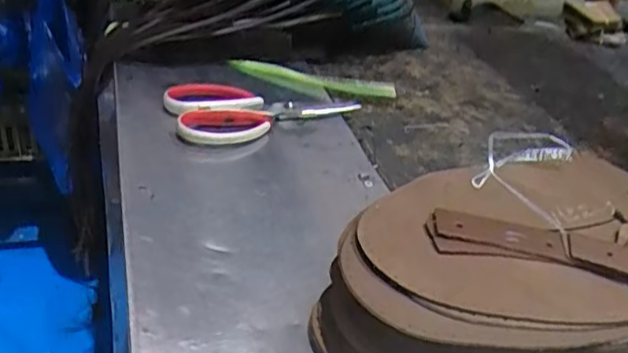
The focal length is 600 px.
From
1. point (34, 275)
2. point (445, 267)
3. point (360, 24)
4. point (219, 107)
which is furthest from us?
point (34, 275)

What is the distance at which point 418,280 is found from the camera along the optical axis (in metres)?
0.352

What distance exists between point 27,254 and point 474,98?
4.035ft

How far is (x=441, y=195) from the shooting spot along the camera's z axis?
42.4 cm

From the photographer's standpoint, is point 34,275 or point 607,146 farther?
point 34,275

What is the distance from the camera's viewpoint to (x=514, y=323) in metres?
0.331

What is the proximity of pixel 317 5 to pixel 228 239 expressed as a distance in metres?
0.292

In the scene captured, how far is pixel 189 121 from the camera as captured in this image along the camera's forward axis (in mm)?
562

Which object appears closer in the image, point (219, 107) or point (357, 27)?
point (219, 107)

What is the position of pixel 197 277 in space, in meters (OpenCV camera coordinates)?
(-0.083, 0.072, 0.426)

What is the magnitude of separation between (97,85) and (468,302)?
51.8 cm

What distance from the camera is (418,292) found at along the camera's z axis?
0.346 metres

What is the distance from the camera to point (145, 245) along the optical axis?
1.448 feet

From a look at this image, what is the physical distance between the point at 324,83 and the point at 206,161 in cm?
18.9

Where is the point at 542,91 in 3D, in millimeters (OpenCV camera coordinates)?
(315, -117, 824)

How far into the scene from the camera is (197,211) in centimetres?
48.7

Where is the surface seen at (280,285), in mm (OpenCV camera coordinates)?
(-24, 80, 437)

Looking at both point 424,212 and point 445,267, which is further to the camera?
point 424,212

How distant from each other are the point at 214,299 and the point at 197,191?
4.86 inches

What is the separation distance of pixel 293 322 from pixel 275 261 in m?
0.060

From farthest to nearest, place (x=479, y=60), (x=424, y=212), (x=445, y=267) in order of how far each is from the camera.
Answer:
(x=479, y=60) → (x=424, y=212) → (x=445, y=267)

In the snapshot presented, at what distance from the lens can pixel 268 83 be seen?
24.29 inches

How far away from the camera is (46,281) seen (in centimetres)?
144.0
